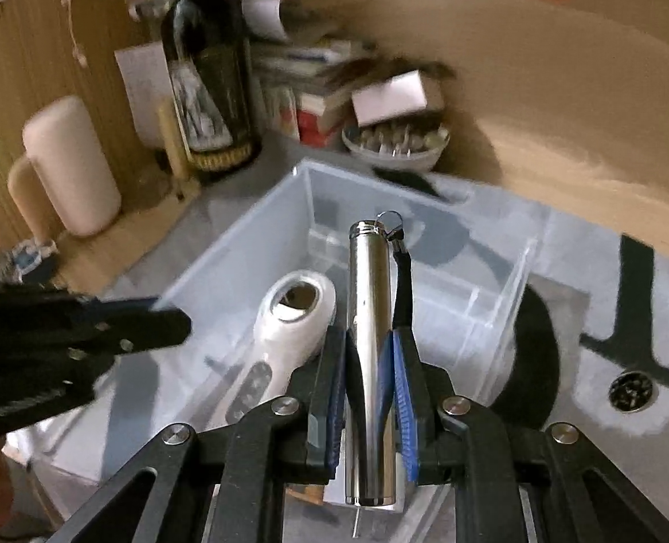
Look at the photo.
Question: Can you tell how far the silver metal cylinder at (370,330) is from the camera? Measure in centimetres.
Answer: 11.8cm.

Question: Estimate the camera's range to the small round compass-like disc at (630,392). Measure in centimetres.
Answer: 16.7cm.

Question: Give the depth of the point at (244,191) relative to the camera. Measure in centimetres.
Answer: 32.4cm.

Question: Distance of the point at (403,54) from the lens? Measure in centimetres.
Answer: 32.1cm.

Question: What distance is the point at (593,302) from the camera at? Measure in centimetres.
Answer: 22.4cm.

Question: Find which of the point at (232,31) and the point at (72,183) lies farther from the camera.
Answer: The point at (72,183).

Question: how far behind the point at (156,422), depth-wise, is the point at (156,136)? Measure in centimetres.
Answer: 19.4cm.

